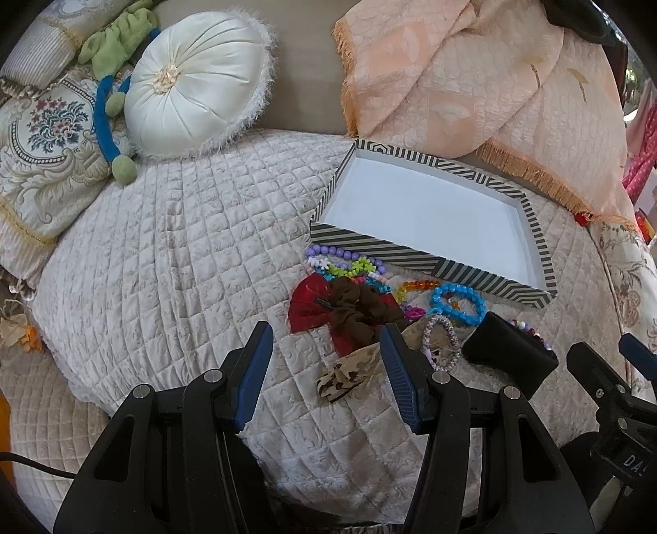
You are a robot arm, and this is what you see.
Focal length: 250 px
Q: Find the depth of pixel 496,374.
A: 0.20m
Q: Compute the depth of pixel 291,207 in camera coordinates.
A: 0.34m
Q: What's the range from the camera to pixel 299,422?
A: 0.18m
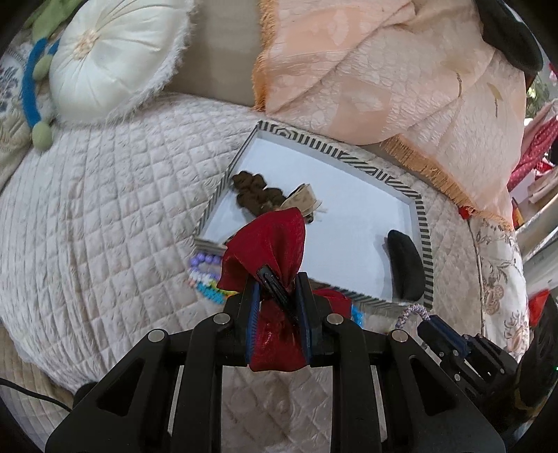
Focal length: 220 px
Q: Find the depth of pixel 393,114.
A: 0.32m
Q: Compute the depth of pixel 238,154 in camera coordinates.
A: 0.27m
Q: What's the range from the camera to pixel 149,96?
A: 0.28m
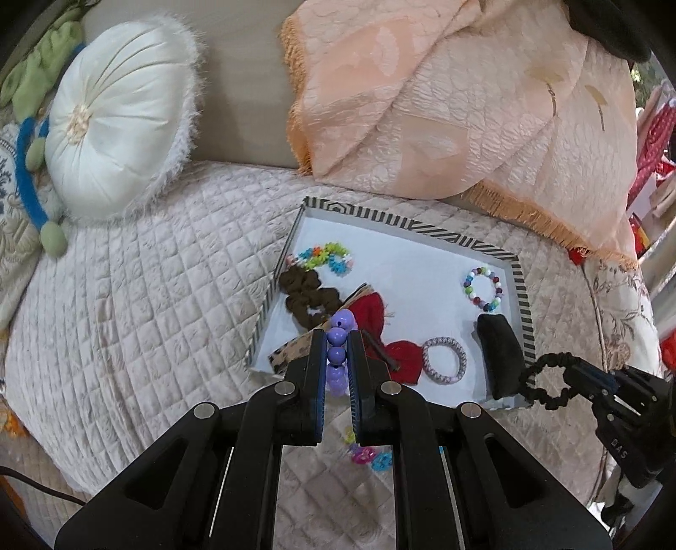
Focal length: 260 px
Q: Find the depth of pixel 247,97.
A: 0.34m
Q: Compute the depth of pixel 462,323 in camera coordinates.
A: 0.30m
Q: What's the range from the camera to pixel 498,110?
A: 0.26m
